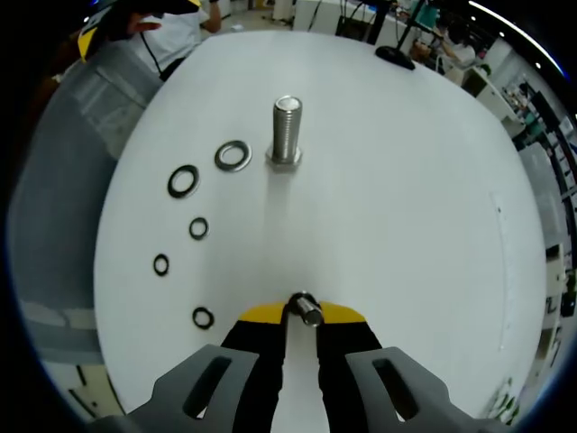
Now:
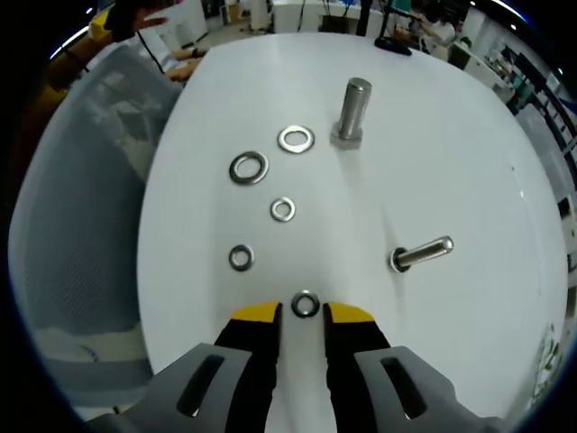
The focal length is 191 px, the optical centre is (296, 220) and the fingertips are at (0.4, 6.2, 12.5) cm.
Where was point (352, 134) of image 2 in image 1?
[287, 158]
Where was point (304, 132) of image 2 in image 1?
[244, 148]
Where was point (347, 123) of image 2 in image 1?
[280, 145]
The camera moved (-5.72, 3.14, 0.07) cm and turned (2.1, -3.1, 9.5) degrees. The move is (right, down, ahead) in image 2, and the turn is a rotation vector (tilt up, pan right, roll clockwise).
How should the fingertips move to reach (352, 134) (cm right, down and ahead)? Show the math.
Match in image 1: (287, 158)
Lens distortion: too large to triangulate
Estimated depth: about 15.3 cm
Right of the camera: about 5.1 cm
Down from the camera: about -7.6 cm
From the fingertips = (right, down, depth) - fingertips = (5.1, -7.6, 15.3) - (0.4, 6.2, 12.5) = (4.7, -13.8, 2.8) cm
Between the fingers? no
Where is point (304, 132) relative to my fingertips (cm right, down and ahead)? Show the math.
Match in image 1: (244, 148)
Lens distortion: too large to triangulate
Estimated depth: about 17.2 cm
Right of the camera: about 0.8 cm
Down from the camera: about -8.5 cm
From the fingertips = (right, down, depth) - fingertips = (0.8, -8.5, 17.2) - (0.4, 6.2, 12.5) = (0.4, -14.7, 4.7) cm
Between the fingers? no
